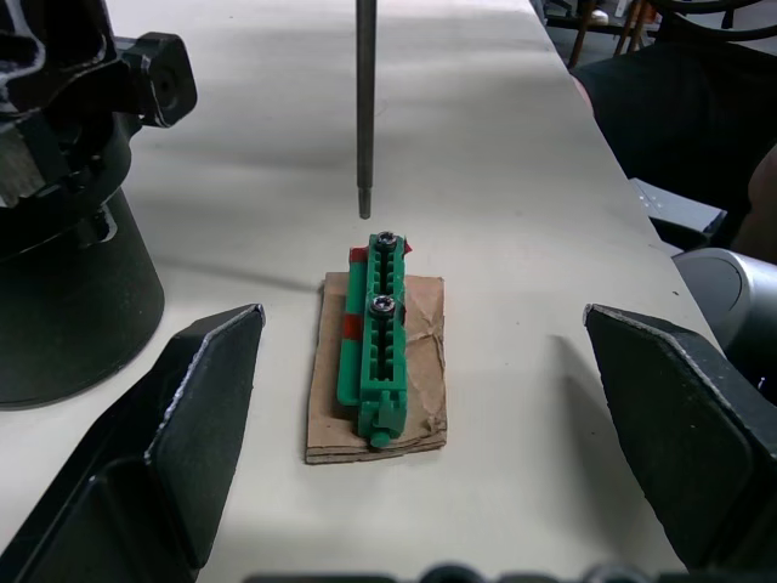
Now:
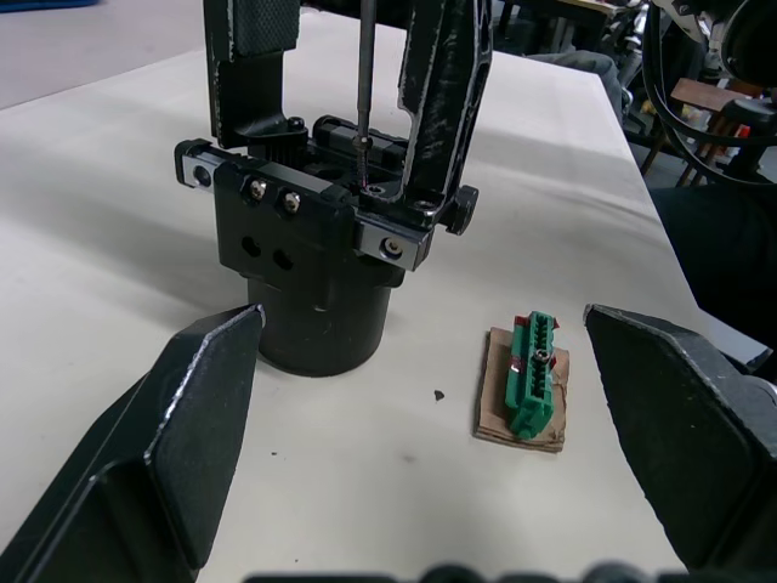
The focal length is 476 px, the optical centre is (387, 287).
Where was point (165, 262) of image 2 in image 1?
out of view
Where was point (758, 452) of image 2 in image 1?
on the gripper
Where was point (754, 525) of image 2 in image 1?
on the gripper
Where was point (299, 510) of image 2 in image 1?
out of view
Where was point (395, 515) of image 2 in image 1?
out of view
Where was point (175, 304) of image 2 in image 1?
out of view
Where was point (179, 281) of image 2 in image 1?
out of view
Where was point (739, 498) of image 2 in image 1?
on the gripper
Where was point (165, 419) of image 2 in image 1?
on the gripper
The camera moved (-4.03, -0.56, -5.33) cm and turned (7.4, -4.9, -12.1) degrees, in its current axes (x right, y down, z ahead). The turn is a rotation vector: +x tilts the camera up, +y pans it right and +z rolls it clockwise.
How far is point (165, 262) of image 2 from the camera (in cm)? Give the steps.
In image 1: out of view, so can't triangulate
Estimated depth ≈ 17.7 cm
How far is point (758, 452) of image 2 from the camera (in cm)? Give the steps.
In image 1: it moves with the camera, so can't triangulate
Estimated depth ≈ 5.8 cm
